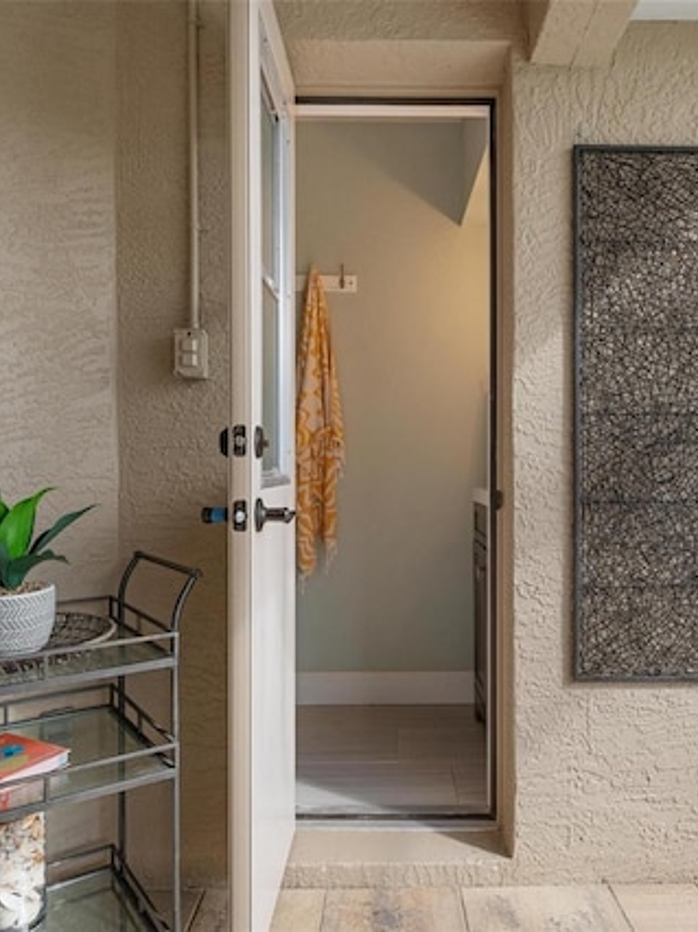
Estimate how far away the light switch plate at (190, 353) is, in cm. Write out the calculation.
Edge pixels: (190, 327), (190, 380)
Actual size: about 12.8 cm
Size in pixels = 380 - 327 = 53 px
Focal length: about 770 px
Depth = focal length * actual size / size in pixels = 770 * 12.8 / 53 = 186.0 cm
